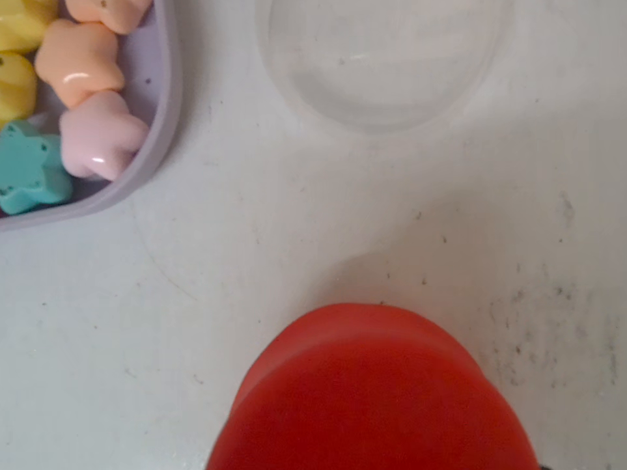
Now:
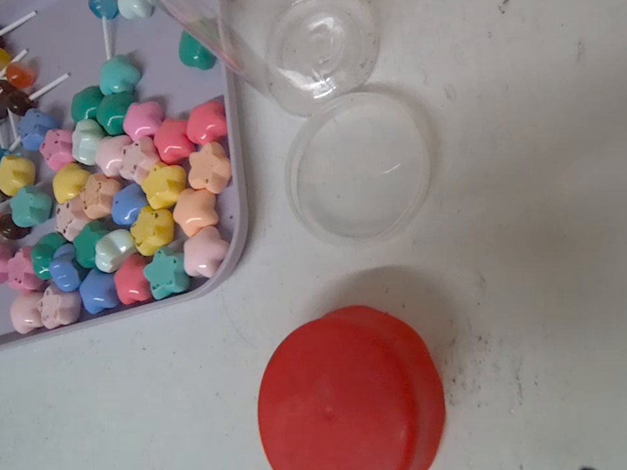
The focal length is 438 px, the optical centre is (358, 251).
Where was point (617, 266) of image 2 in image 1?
out of view
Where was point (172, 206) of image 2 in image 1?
[32, 48]
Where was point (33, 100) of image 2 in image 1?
out of view
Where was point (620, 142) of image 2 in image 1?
out of view
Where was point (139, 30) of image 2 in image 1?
out of view
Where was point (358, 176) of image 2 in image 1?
[376, 31]
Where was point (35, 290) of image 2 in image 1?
out of view
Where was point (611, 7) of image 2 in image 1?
out of view
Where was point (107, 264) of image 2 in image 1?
out of view
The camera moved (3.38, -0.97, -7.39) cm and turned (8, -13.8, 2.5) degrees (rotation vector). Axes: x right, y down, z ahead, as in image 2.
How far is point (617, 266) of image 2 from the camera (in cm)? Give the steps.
Match in image 1: out of view, so can't triangulate
Estimated depth ≈ 16.1 cm
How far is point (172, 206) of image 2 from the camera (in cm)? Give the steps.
Match in image 1: (32, 48)
Lens distortion: small, but non-square pixels can throw off triangulation
Estimated depth ≈ 23.2 cm
